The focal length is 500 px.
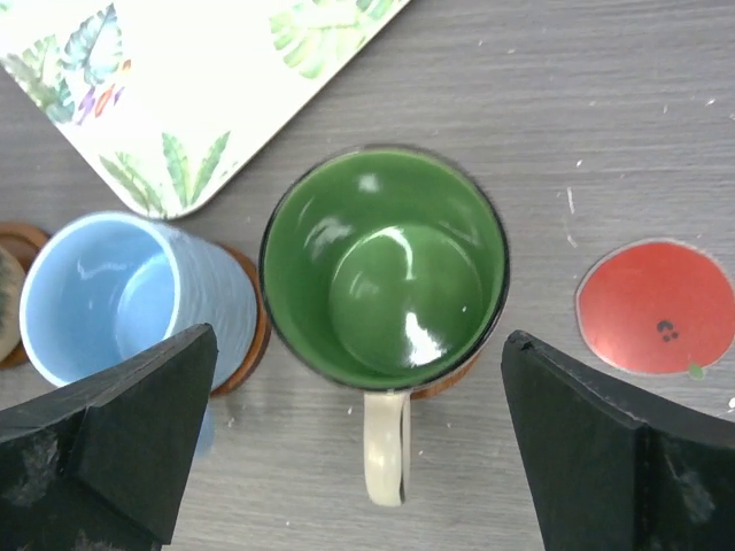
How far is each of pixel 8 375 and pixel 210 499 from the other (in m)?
0.180

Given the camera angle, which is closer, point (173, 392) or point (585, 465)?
point (585, 465)

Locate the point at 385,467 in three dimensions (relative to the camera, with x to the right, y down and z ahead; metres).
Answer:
(0.007, 0.077, 0.198)

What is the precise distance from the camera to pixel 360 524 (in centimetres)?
29.4

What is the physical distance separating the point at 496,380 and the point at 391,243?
0.341ft

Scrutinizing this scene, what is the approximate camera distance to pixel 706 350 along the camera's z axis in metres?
0.279

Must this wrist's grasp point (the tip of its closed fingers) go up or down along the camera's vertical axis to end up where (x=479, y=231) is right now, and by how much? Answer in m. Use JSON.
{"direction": "up", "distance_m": 0.038}

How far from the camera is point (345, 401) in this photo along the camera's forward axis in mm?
309

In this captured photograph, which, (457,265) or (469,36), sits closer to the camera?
(457,265)

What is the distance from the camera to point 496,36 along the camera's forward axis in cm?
33.9

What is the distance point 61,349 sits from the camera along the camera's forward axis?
261mm

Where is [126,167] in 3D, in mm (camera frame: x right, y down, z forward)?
(-178, -80, 366)

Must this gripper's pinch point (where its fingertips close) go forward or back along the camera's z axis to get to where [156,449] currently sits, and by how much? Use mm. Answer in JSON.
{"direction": "back", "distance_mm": 40}

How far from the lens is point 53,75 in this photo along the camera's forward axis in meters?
0.393

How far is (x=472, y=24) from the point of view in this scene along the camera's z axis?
34.3 cm

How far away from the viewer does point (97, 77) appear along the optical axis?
38.4cm

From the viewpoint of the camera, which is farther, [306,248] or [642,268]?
[642,268]

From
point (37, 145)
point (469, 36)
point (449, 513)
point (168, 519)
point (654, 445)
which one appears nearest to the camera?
point (654, 445)

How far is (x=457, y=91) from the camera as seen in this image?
0.336m

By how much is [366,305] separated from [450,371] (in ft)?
0.382

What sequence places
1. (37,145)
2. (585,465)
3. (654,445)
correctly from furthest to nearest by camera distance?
1. (37,145)
2. (585,465)
3. (654,445)

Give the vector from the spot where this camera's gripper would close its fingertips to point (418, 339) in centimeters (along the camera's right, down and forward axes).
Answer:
(3.3, 1.7, 14.2)

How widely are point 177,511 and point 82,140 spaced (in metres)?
0.335

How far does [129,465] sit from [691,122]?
13.76 inches

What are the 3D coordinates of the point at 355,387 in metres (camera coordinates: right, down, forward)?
(-0.005, 0.043, 0.188)

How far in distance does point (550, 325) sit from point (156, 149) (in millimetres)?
299

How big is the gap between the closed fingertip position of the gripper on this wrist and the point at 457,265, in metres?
0.156
